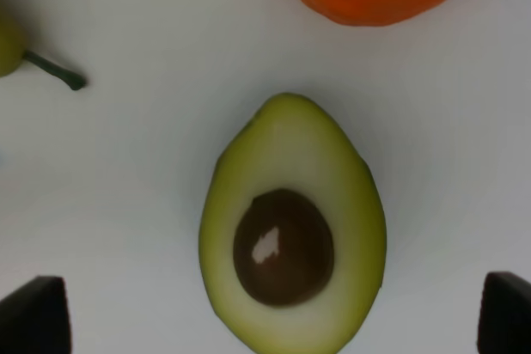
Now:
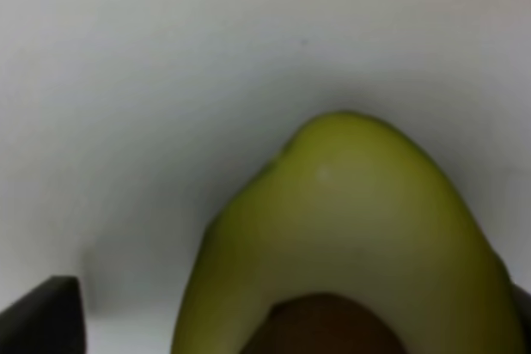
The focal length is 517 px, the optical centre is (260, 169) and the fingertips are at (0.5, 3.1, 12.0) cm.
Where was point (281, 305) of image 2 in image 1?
[257, 197]
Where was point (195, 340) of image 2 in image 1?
[211, 223]
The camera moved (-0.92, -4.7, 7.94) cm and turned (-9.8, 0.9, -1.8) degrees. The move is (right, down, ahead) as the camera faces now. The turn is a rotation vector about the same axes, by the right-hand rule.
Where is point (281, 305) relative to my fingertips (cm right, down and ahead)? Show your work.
Same point in image 1: (257, 197)
Lens distortion: small
With the camera's turn undone = (257, 197) rotated by (9.8, -0.9, 1.8) degrees = (249, 108)
Disparity in y = 108 - 305 = -197 px
Pixels from centre = 108 - 169 = -61 px
Depth = (focal length * move down - pixels from centre * move ahead) / disparity = (517 * (-4.7) - (-61) * 7.94) / (-197) = (-2429.9 - (-484.34)) / (-197) = -1945.56 / (-197) = 9.9 cm
Right of the camera = (x - centre x) * depth / focal length = (281 - 260) * 9.9 / 517 = 0.4 cm
Down from the camera = (y - centre y) * depth / focal length = (305 - 169) * 9.9 / 517 = 2.6 cm
From the fingertips = (right, down, depth) - fingertips = (0.4, 2.6, 9.9) - (0.5, 3.1, 12.0) = (-0.1, -0.5, -2.1) cm
Between the fingers? maybe
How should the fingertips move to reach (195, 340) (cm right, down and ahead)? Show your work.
Same point in image 1: (211, 223)
Lens distortion: small
With the camera's turn undone = (211, 223) rotated by (9.8, -0.9, 1.8) degrees = (203, 133)
Disparity in y = 133 - 340 = -207 px
Pixels from centre = 133 - 169 = -36 px
Depth = (focal length * move down - pixels from centre * move ahead) / disparity = (517 * (-4.7) - (-36) * 7.94) / (-207) = (-2429.9 - (-285.84)) / (-207) = -2144.06 / (-207) = 10.4 cm
Right of the camera = (x - centre x) * depth / focal length = (195 - 260) * 10.4 / 517 = -1.3 cm
Down from the camera = (y - centre y) * depth / focal length = (340 - 169) * 10.4 / 517 = 3.4 cm
From the fingertips = (right, down, depth) - fingertips = (-1.3, 3.4, 10.4) - (0.5, 3.1, 12.0) = (-1.8, 0.3, -1.6) cm
Between the fingers? yes
